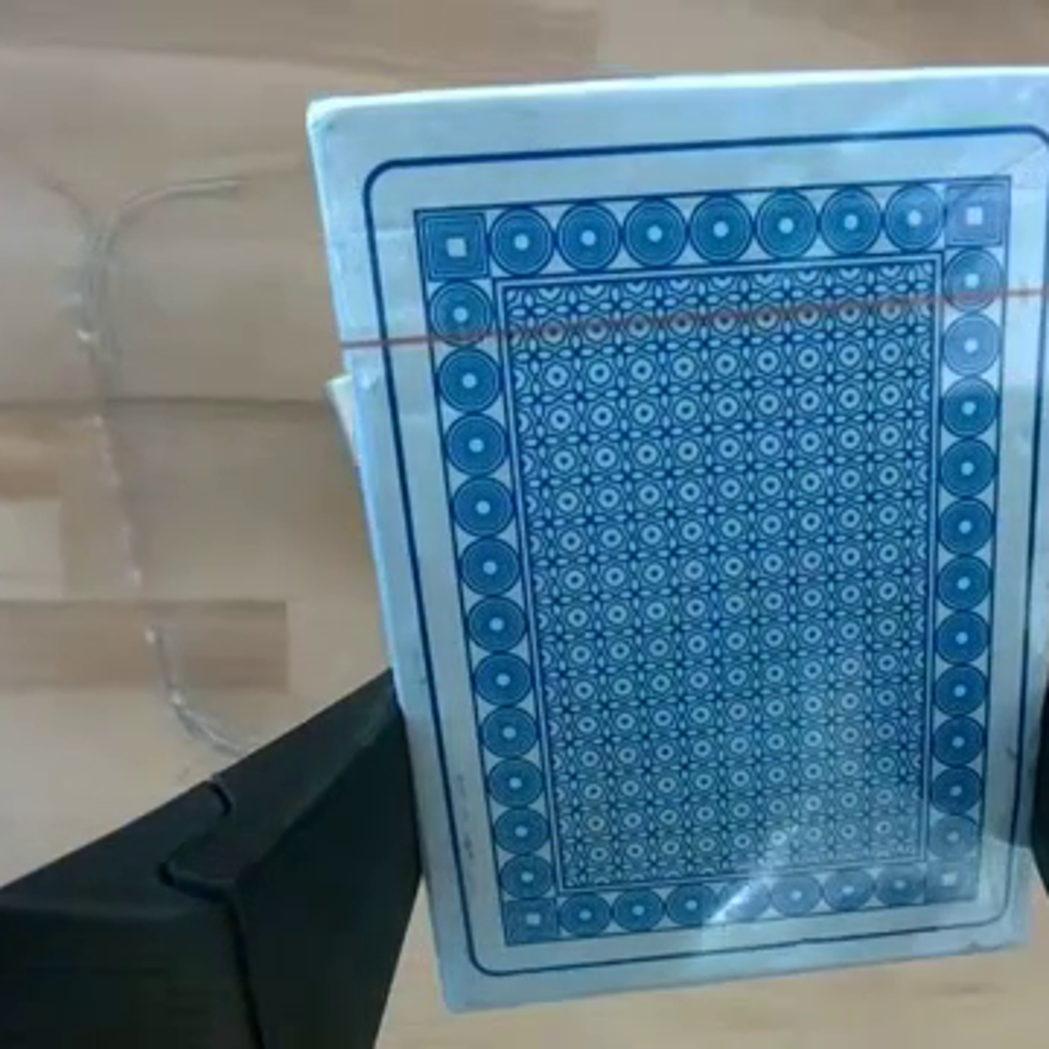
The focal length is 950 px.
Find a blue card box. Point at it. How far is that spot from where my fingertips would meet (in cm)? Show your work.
Where the fingertips would meet: pixel (727, 698), depth ≈ 11.0 cm
Blue card box: pixel (706, 528), depth ≈ 8.2 cm
Forward = object depth − fingertip depth = 8.2 − 11.0 = -2.8 cm
Right of the fingertips ≈ -0.4 cm
Down from the fingertips ≈ -1.9 cm
Total distance = √(forward² + right² + down²) = √((-2.8)² + (-0.4)² + (-1.9)²) = 3.4 cm
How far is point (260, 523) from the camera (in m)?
0.234
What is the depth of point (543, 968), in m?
0.095
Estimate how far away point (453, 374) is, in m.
0.077
